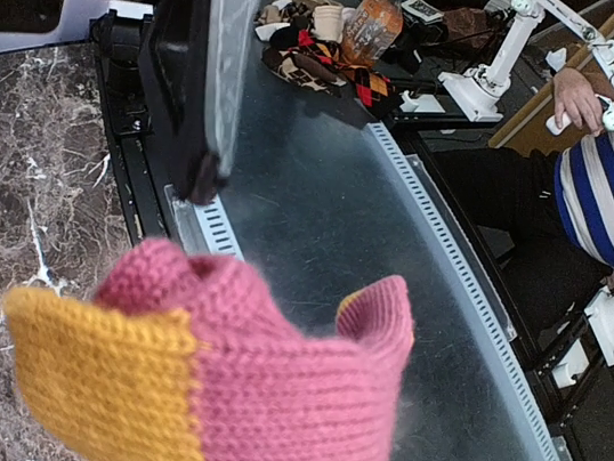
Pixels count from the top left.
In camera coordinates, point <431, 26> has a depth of 269.7 cm.
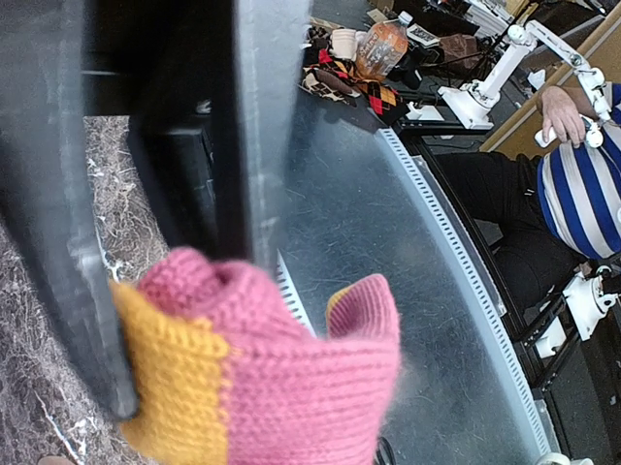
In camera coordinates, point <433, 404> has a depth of 43.4 cm.
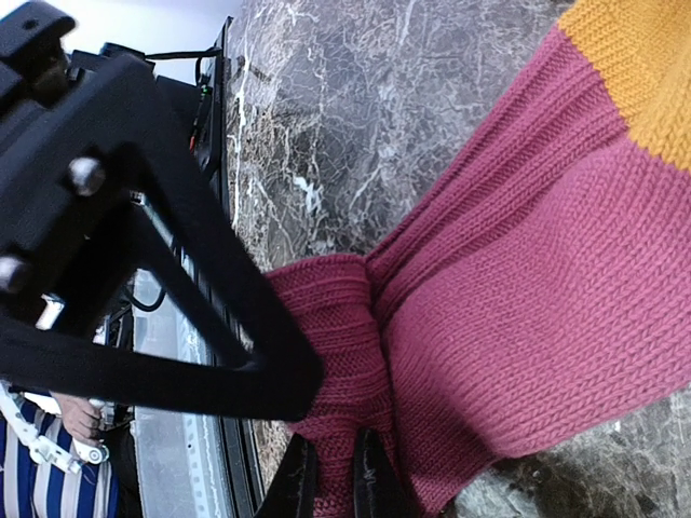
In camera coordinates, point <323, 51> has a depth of 17.5 cm.
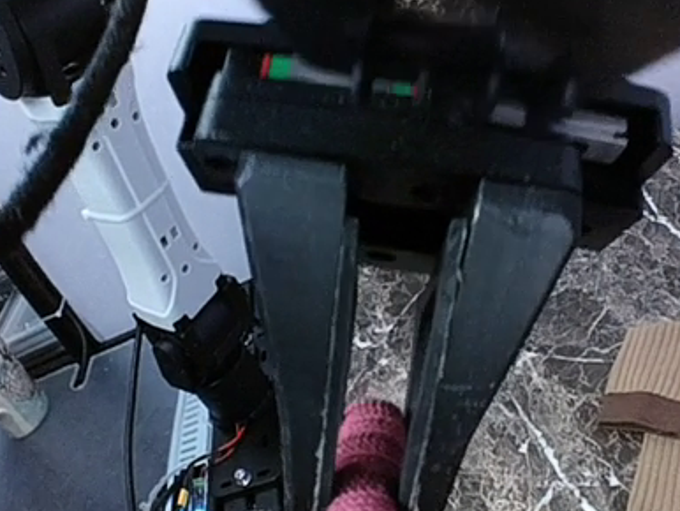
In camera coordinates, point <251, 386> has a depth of 51.6 cm.
